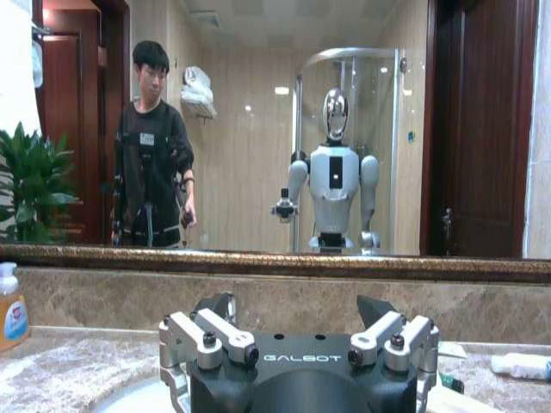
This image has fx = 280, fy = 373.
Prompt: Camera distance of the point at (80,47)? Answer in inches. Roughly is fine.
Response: 83 inches

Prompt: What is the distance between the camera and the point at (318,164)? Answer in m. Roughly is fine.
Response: 1.63 metres

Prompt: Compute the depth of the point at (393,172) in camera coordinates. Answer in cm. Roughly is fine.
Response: 243 centimetres

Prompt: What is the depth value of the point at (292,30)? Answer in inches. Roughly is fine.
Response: 117 inches

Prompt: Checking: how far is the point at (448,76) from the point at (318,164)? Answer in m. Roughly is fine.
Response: 1.07 metres

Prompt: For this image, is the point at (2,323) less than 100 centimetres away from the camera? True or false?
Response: True

